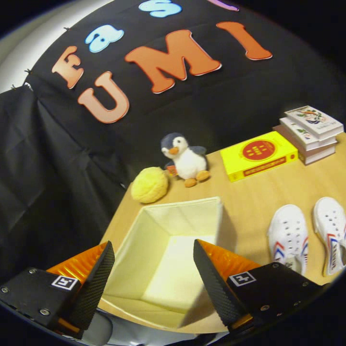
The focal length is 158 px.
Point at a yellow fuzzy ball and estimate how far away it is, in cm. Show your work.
Position in the image: (149, 185)
Opposite edges: (130, 185), (169, 185)
Span in pixels = 169 − 130 = 39 px
True span ≈ 15.3 cm
Depth = focal length × true span / span in pixels = 158 × 15.3 / 39 = 62.0 cm
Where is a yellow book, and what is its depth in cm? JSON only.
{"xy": [258, 155], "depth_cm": 44.0}
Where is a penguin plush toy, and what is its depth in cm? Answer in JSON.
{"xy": [185, 159], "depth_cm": 56.0}
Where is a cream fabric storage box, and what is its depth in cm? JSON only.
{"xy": [175, 218], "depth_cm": 34.0}
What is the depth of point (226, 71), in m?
0.46
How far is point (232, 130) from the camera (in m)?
0.66
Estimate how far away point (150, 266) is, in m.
0.34
